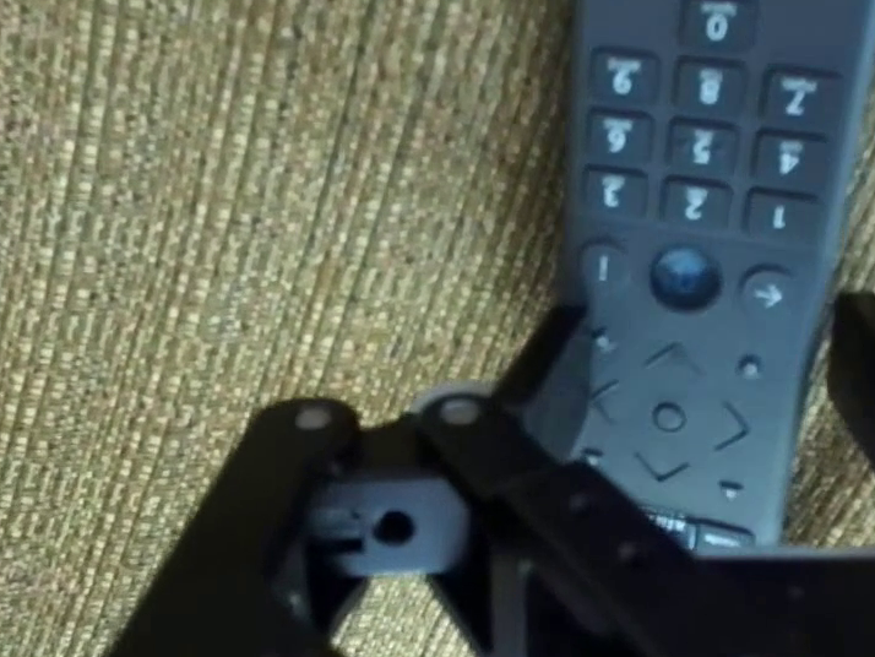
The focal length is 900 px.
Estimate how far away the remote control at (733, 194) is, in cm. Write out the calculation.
Actual size ~ 4.5 cm
Endpoints: (566, 171), (848, 210)
Size in pixels = sqrt((848 - 566)**2 + (210 - 171)**2) = 285 px
Distance from the camera = focal length * actual size / size in pixels = 900 * 4.5 / 285 = 14.2 cm
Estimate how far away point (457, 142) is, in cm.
14.9
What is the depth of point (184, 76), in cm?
14.5
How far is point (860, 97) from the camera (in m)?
0.135
